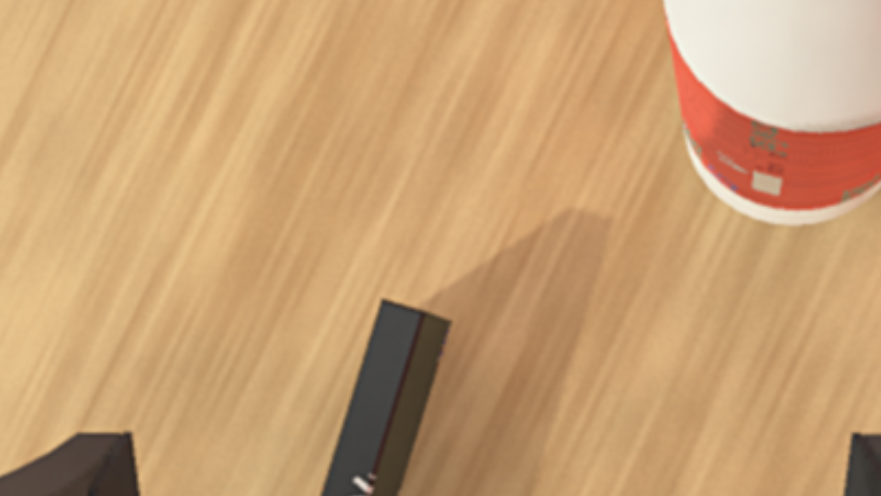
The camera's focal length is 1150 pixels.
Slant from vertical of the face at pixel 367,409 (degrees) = 90
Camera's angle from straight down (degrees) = 17
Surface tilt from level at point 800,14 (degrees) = 70
